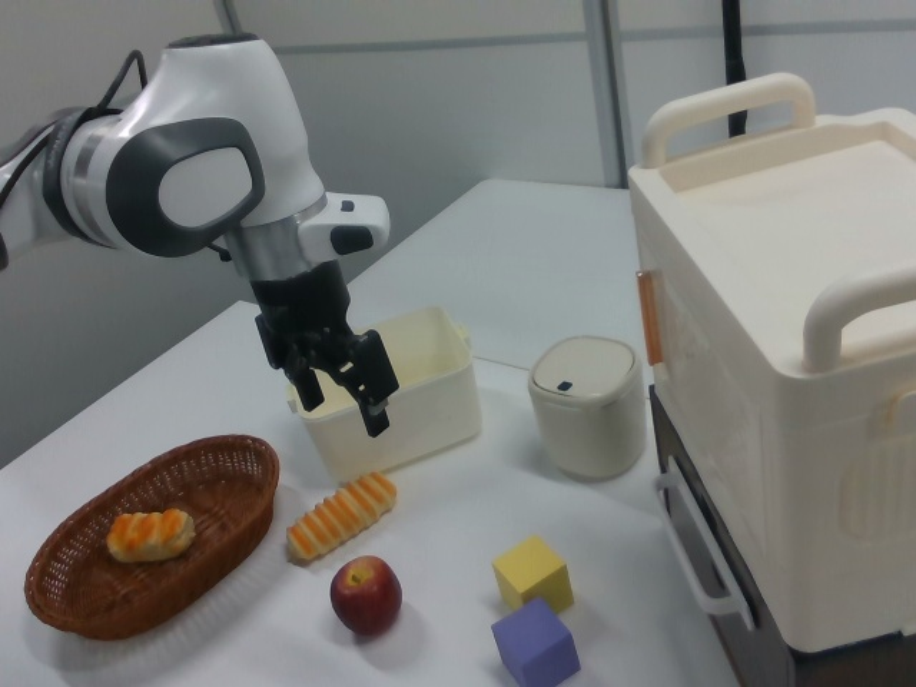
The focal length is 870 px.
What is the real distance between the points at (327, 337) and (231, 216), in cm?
14.9
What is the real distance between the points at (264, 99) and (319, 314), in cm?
17.6
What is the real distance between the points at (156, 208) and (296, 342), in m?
0.213
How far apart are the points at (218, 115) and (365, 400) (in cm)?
26.2
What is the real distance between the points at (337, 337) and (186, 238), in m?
0.171
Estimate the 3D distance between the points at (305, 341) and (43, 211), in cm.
22.8
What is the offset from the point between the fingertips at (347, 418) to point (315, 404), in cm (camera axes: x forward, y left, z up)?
2.6, 3.3, 1.1
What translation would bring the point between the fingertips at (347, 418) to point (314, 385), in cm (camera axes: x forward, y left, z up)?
2.0, 3.4, 2.9
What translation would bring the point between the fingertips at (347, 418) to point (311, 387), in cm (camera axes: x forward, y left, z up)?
1.8, 3.6, 2.8
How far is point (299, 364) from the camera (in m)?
0.787
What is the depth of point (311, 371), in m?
0.818
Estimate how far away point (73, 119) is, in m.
0.635
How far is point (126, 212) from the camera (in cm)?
56.7
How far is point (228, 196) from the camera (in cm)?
59.9
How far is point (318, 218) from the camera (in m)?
0.669
